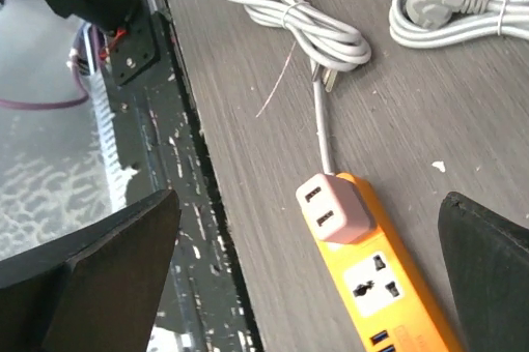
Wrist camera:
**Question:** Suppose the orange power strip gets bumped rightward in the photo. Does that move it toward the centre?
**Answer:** no

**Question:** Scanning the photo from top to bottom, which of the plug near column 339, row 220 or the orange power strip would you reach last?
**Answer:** the orange power strip

